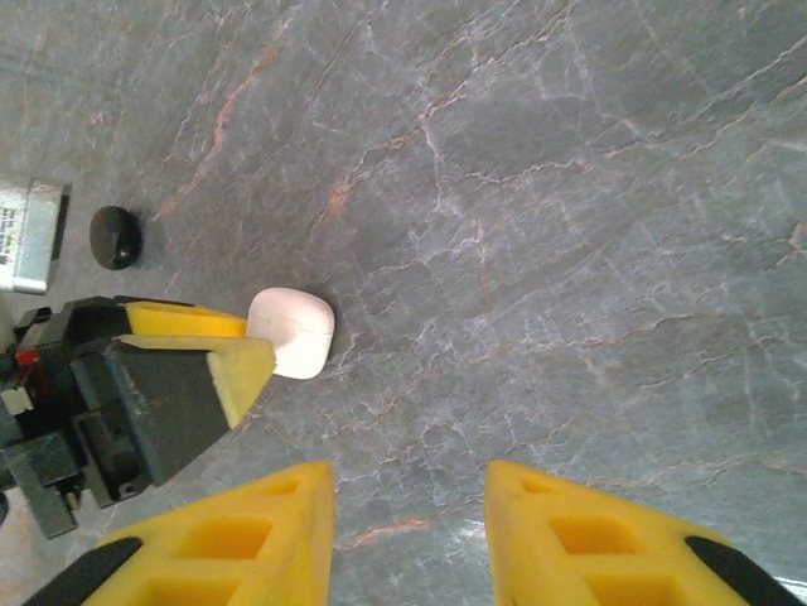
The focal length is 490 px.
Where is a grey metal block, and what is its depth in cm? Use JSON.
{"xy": [28, 234], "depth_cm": 17.8}
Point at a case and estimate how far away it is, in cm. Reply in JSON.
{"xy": [293, 330], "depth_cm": 25.2}
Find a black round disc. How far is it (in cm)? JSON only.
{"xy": [114, 236], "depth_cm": 36.2}
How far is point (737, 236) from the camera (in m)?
0.159
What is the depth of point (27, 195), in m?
0.178
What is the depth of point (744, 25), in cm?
15.4
